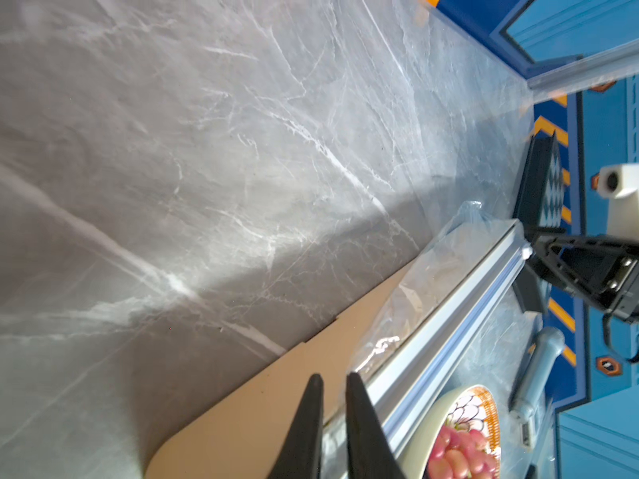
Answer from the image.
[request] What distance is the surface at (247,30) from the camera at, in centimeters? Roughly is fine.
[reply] About 15 centimeters.
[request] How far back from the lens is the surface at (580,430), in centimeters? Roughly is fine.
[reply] About 63 centimeters.
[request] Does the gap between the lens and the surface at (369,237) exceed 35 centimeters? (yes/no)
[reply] No.
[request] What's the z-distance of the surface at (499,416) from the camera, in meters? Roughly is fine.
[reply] About 0.41 meters.
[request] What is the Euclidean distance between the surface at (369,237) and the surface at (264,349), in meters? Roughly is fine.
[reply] About 0.11 meters.
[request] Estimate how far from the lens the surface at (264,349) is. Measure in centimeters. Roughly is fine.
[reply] About 16 centimeters.
